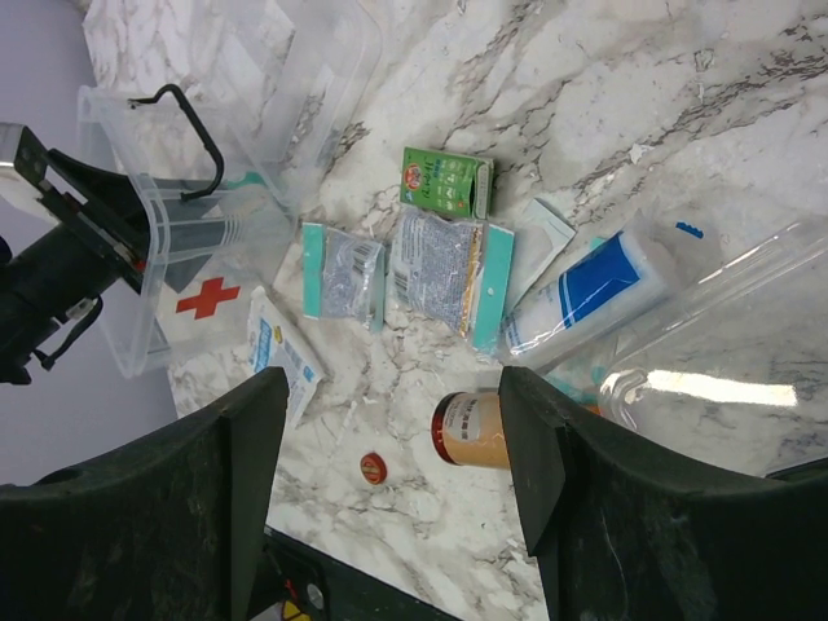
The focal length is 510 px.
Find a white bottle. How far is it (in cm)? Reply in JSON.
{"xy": [642, 265], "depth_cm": 21.0}
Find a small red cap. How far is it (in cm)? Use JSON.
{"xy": [371, 465], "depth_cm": 42.4}
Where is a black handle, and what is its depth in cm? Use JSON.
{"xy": [220, 164], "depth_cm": 36.9}
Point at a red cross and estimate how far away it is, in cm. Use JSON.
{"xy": [214, 294], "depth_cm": 44.9}
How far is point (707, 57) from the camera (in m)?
0.21
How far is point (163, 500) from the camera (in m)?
0.07
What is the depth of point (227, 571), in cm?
9.9
